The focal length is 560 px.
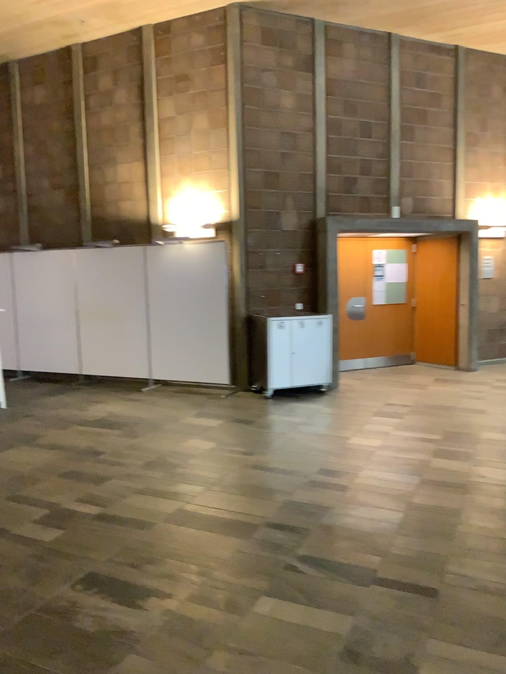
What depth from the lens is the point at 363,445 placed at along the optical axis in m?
4.88

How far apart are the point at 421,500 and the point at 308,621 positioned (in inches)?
59.9

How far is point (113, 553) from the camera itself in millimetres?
3078

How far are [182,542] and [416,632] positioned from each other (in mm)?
1368

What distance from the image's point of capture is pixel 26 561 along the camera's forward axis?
3020mm

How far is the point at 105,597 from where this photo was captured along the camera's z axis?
104 inches

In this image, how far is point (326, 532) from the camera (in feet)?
10.7

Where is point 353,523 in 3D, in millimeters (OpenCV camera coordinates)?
(592, 1130, 3369)

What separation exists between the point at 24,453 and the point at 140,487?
147 cm

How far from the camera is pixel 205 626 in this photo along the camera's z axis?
7.92 ft

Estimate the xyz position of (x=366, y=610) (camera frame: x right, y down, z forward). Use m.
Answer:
(0.50, 1.23, 2.50)

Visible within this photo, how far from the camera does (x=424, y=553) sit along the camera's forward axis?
3000mm

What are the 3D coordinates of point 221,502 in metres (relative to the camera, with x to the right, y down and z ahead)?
(-0.22, 1.11, 3.72)

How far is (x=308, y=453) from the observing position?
472 centimetres

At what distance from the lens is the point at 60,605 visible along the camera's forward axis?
8.54 ft
